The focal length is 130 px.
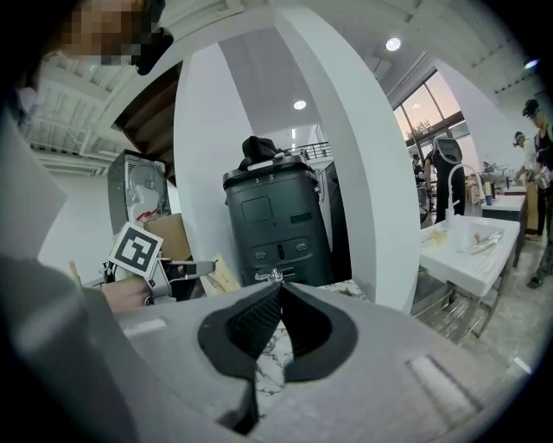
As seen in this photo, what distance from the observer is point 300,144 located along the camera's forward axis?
606.4cm

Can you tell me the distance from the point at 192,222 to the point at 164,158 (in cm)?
193.9

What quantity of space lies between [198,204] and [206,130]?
65.7 cm

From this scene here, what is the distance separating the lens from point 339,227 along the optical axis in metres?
0.969

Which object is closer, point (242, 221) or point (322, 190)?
point (242, 221)

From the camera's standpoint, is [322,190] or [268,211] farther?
[322,190]

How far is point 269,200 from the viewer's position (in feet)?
2.237

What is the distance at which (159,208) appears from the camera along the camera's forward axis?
111.0 cm

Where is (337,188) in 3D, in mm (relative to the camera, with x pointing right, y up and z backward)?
(396, 204, -872)

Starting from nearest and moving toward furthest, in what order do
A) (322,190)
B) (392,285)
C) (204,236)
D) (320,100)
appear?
(392,285)
(320,100)
(204,236)
(322,190)

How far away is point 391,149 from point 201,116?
1237 millimetres

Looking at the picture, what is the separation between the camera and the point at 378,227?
1.137 feet

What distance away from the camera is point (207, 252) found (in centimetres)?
68.5

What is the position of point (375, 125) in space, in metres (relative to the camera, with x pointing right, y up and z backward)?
(0.303, 0.294, -0.317)

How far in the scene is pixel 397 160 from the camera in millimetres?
319

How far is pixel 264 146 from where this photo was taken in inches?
29.46

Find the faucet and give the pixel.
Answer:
[270, 278]

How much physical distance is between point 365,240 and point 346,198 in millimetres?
197
